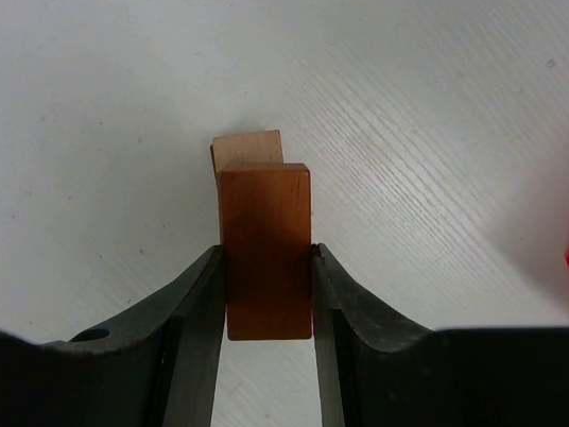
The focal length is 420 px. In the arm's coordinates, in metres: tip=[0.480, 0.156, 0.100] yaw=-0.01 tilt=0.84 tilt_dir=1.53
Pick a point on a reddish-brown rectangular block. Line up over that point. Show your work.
Reddish-brown rectangular block: pixel (266, 246)
Where the gripper would land: (269, 250)
Error right in the picture: about -0.001 m
Error up in the picture: about 0.003 m
Picture right, in the arm's axes = (cos(yaw), sin(yaw)) = (cos(-0.01), sin(-0.01)) = (1.000, -0.010)
Picture up, in the arm's axes = (-sin(yaw), cos(yaw)) = (0.010, 1.000)
Move = error right * picture right + error up * picture up = -0.001 * (1.000, -0.010) + 0.003 * (0.010, 1.000) = (-0.001, 0.003) m
Target = tip + move = (0.480, 0.156) + (-0.001, 0.003) = (0.479, 0.159) m
Distance to move = sqrt((-0.001)^2 + 0.003^2) = 0.003 m
Lined up already (within 0.02 m)? 0.003 < 0.02, so yes
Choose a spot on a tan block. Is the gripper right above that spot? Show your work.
Tan block: pixel (245, 148)
Where the gripper would land: (269, 250)
Error right in the picture: about -0.010 m
Error up in the picture: about 0.039 m
Picture right, in the arm's axes = (cos(yaw), sin(yaw)) = (cos(-0.01), sin(-0.01)) = (1.000, -0.010)
Picture up, in the arm's axes = (-sin(yaw), cos(yaw)) = (0.010, 1.000)
Move = error right * picture right + error up * picture up = -0.010 * (1.000, -0.010) + 0.039 * (0.010, 1.000) = (-0.010, 0.039) m
Target = tip + move = (0.480, 0.156) + (-0.010, 0.039) = (0.470, 0.195) m
Distance to move = sqrt((-0.010)^2 + 0.039^2) = 0.040 m
Lined up (within 0.02 m)? 0.040 >= 0.02, so no
